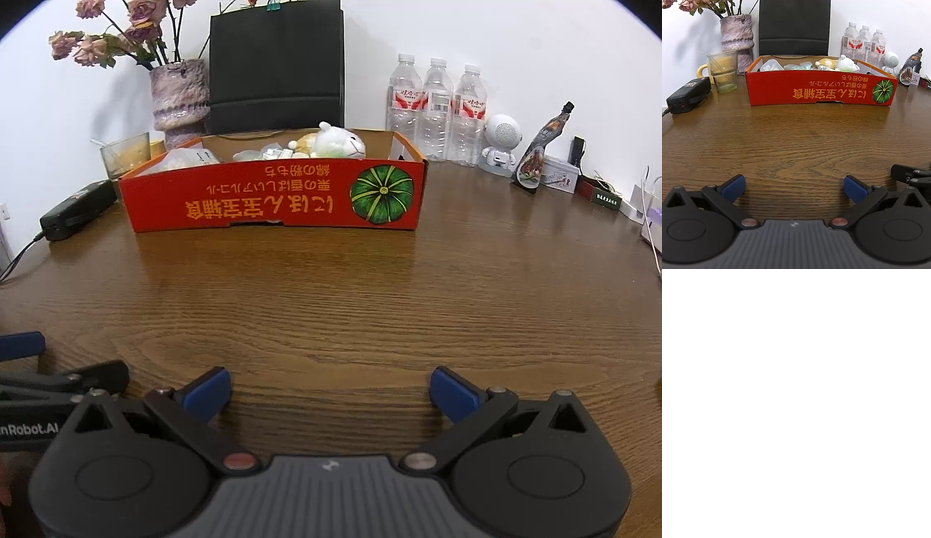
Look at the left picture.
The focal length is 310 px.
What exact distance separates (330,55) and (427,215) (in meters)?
0.35

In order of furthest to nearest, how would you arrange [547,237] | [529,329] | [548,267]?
[547,237] > [548,267] > [529,329]

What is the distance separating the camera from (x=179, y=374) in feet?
0.52

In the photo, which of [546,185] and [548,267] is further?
[546,185]

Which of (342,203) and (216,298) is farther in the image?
(342,203)

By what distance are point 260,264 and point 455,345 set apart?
16.2 cm

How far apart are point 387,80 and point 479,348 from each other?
58.6 centimetres

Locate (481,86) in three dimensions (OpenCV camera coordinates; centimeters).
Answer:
(29.9, -42.5, 46.0)

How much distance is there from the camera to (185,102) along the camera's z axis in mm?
476

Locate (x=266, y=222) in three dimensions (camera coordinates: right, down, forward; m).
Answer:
(-0.067, -0.076, 0.299)

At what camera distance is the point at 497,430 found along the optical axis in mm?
71

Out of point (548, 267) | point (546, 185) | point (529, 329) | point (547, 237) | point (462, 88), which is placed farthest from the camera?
point (546, 185)

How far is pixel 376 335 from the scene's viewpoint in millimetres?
185

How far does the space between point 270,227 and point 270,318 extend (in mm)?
137

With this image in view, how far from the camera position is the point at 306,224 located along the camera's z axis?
297mm

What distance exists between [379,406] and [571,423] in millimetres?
96

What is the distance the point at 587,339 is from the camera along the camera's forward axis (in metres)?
0.17

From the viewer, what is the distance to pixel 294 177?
0.26 m

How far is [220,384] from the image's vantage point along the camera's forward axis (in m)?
0.12

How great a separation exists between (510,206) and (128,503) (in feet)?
1.59

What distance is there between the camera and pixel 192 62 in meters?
0.43

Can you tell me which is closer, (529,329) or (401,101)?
(529,329)

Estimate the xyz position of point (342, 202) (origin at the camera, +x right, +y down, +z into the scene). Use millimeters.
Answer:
(8, -89, 279)
